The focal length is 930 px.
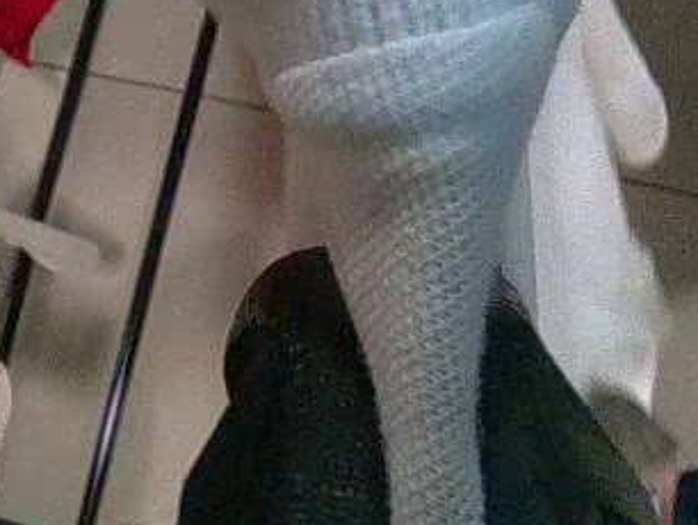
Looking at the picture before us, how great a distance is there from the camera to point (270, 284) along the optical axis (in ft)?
0.248

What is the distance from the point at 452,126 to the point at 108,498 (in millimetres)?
870

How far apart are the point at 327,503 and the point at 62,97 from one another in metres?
0.979

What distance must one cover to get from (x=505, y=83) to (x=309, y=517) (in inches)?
1.18

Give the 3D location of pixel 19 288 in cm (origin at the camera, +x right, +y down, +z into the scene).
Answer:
(-33.4, 2.8, 91.2)

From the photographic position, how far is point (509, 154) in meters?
0.061

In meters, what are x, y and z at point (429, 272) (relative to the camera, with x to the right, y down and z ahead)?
(0.005, 0.001, 0.060)

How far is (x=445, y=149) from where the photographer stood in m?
0.059

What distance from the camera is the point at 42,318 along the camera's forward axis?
0.921 m

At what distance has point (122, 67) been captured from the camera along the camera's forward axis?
3.128 feet

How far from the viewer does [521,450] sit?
2.41 inches

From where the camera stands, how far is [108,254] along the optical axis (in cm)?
90.9

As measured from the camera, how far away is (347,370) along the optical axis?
66mm

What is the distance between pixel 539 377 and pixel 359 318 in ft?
0.044

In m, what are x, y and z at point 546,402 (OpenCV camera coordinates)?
(0.013, 0.010, 0.064)

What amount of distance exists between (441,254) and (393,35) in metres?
0.014

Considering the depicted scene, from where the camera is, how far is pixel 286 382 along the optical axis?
0.214ft
